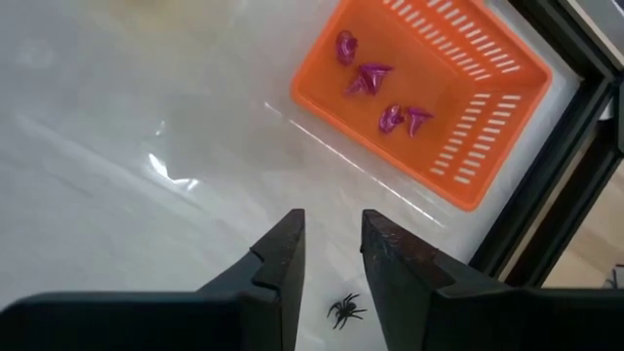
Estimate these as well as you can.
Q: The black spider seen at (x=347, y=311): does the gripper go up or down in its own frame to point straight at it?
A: Move the gripper down.
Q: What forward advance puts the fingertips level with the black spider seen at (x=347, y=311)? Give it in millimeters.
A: Approximately 117 mm.
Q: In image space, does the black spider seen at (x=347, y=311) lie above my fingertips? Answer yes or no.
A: No.
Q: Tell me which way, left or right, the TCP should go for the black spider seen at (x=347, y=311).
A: That's right.
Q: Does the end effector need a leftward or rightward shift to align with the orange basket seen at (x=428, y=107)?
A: Easy: right.
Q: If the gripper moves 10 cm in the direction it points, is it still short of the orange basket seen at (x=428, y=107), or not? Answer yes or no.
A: Yes
